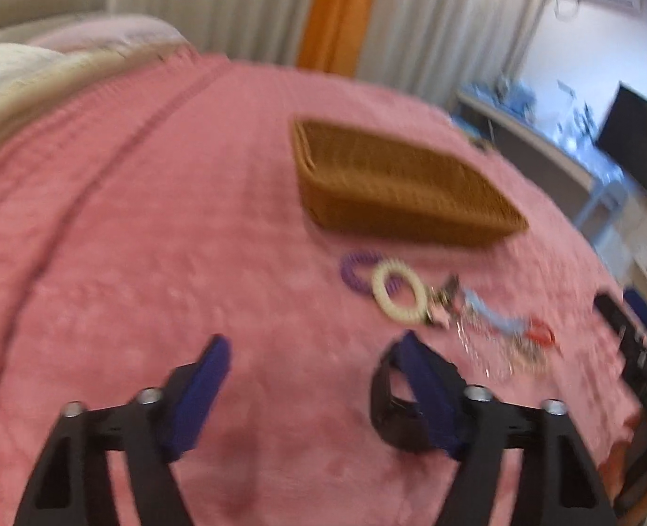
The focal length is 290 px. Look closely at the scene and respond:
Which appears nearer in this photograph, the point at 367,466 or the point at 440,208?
the point at 367,466

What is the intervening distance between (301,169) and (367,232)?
0.093 m

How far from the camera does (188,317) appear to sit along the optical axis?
174 mm

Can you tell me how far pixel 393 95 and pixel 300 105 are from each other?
0.810m

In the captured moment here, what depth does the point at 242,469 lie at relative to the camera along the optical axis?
0.116 meters

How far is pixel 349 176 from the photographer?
1.215 feet

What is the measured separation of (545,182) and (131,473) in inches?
82.89

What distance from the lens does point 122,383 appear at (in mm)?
127

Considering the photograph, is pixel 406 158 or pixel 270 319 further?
pixel 406 158

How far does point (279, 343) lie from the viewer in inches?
7.05

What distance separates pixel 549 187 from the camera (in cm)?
137.8

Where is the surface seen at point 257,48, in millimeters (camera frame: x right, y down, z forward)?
(-427, -1417, 1480)

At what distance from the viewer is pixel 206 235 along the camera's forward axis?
0.231 m

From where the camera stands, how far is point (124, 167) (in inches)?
10.88

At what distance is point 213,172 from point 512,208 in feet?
1.241

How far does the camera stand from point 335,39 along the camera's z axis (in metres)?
1.519

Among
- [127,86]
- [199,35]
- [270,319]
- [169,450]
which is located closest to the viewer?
[169,450]

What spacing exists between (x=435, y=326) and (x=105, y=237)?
11.45 inches

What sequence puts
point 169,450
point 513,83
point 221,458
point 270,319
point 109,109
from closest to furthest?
point 169,450
point 221,458
point 270,319
point 109,109
point 513,83

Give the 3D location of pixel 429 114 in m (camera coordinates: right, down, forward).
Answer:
(0.457, -0.634, 1.059)

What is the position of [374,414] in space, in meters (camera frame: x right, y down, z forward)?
(0.030, 0.089, 0.152)

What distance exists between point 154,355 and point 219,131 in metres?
0.369

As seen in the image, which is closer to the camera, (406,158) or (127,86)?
(406,158)
